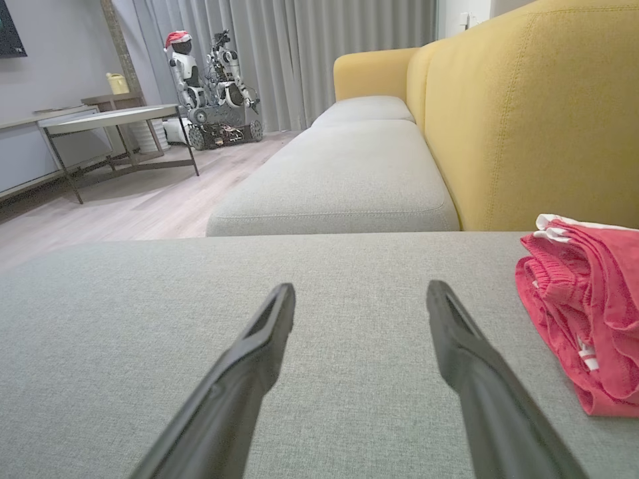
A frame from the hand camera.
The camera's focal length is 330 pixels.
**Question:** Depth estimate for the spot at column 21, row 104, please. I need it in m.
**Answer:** approx. 2.469 m

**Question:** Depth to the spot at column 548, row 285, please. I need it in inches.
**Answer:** approx. 9.7 in

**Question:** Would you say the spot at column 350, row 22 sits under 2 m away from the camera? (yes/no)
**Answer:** no

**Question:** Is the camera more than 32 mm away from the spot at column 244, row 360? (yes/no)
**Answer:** yes

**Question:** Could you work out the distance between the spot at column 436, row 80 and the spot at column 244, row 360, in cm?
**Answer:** approx. 130.2 cm

